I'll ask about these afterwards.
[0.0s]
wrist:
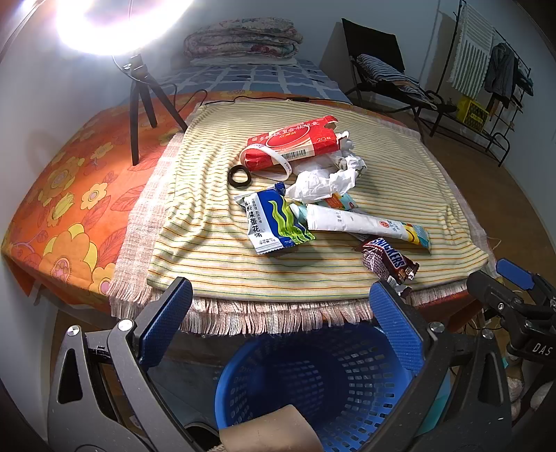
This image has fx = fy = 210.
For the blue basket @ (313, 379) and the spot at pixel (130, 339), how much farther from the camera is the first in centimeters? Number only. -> 30.9
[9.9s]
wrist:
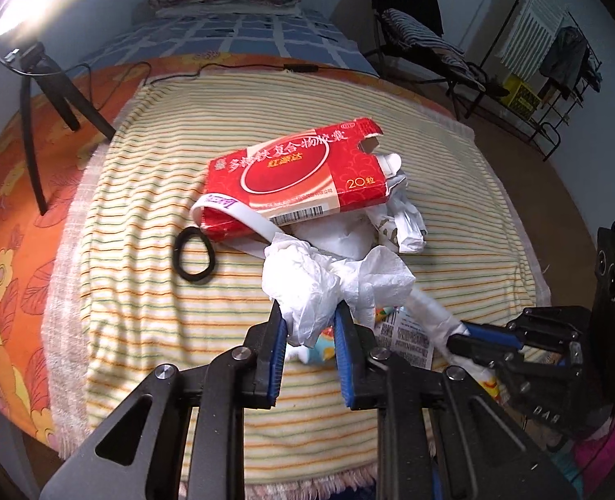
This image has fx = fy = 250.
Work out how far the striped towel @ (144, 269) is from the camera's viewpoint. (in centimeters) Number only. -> 15.6
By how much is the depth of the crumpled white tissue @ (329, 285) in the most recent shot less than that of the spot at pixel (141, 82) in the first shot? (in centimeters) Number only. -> 15.6
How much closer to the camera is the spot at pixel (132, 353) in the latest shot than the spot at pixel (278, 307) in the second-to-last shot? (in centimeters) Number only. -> 6.6
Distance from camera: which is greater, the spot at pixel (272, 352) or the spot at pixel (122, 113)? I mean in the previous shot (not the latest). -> spot at pixel (122, 113)
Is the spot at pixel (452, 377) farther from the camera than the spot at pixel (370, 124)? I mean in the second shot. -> No
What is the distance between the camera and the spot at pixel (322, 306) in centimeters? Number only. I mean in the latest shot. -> 9.6
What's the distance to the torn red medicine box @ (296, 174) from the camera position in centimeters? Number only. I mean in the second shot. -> 17.2
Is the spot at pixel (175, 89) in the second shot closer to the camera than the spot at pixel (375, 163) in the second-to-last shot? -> Yes
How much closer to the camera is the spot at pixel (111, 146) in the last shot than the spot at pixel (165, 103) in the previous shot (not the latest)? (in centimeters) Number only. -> 11.6
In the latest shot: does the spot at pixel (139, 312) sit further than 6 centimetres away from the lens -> Yes
